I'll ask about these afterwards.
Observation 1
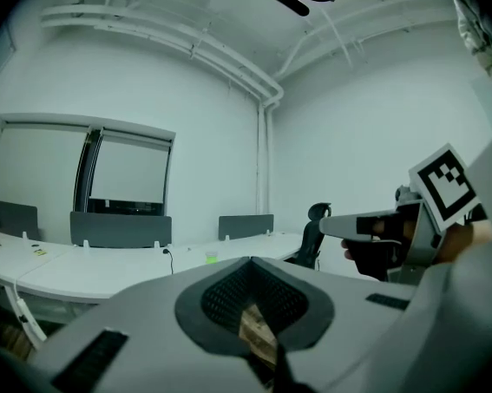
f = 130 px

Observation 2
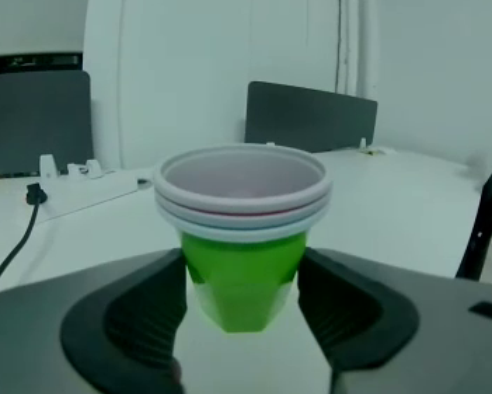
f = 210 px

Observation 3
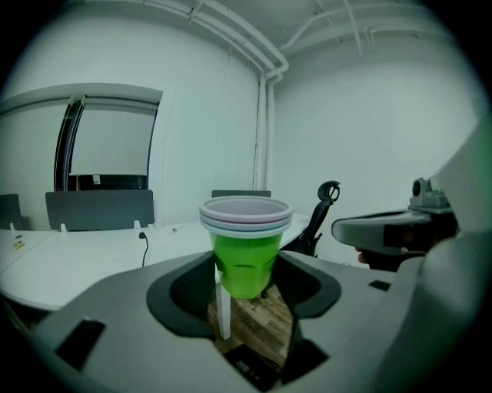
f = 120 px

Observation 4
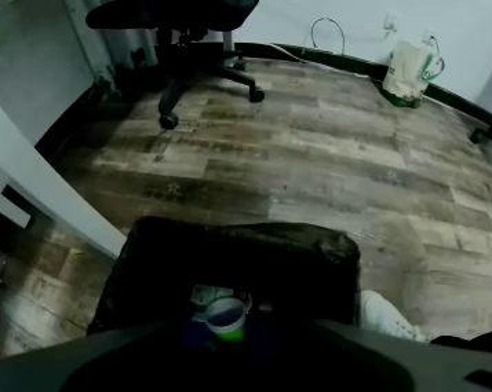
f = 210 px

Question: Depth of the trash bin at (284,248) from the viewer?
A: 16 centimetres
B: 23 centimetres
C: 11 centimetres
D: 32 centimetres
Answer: B

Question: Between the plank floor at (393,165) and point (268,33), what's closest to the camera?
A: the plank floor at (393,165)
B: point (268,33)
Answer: A

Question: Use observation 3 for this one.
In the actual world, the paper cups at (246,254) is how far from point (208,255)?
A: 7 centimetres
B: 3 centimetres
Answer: B

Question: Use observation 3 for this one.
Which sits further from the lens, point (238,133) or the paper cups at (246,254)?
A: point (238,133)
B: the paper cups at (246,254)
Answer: A

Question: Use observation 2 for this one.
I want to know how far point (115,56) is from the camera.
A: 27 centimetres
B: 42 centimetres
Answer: B

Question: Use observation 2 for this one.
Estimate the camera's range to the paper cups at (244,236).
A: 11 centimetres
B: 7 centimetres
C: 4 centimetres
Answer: B

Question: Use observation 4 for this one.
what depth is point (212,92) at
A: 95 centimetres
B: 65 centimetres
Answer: A

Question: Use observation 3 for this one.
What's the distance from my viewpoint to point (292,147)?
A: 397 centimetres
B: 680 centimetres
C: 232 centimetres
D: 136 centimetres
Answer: D

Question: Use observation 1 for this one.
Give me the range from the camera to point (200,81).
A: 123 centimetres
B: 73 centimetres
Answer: A

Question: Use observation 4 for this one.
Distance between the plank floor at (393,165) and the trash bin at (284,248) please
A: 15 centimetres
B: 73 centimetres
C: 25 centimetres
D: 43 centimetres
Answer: B

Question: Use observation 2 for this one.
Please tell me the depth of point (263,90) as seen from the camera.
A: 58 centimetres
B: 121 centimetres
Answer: A

